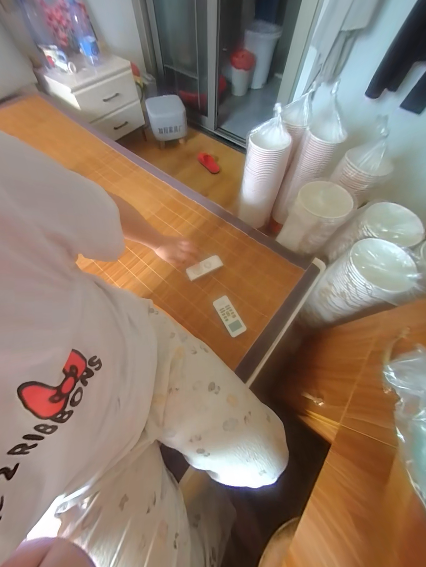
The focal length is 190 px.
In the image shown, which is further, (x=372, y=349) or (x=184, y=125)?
(x=184, y=125)

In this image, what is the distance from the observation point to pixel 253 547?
58.7 centimetres

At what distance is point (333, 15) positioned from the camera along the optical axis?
724 millimetres

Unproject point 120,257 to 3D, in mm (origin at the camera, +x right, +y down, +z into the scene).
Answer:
(-348, -98, 693)

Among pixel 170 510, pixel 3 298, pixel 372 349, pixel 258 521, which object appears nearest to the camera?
pixel 3 298

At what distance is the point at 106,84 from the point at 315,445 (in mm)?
2254

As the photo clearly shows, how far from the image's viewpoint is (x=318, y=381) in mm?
507

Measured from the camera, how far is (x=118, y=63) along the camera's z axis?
1.217 meters

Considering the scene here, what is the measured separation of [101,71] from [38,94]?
415 millimetres

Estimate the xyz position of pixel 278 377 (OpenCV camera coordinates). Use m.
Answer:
(0.309, 0.439, 0.878)

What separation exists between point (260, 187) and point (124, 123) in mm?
1262

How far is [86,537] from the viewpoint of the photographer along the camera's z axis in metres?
0.292

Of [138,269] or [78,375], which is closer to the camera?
[78,375]

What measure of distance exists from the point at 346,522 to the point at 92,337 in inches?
16.08

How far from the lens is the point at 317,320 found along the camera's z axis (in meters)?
0.768

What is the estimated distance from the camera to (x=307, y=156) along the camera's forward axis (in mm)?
795

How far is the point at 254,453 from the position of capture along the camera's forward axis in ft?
1.192

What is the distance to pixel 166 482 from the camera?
37.6 cm

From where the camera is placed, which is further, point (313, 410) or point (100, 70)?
point (100, 70)

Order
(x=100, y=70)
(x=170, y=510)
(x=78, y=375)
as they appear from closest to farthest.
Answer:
(x=78, y=375), (x=170, y=510), (x=100, y=70)

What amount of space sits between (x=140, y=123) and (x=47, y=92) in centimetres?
55.1

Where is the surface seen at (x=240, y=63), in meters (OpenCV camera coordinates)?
(0.248, -2.004, 1.652)

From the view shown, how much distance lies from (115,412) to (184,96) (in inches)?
94.86
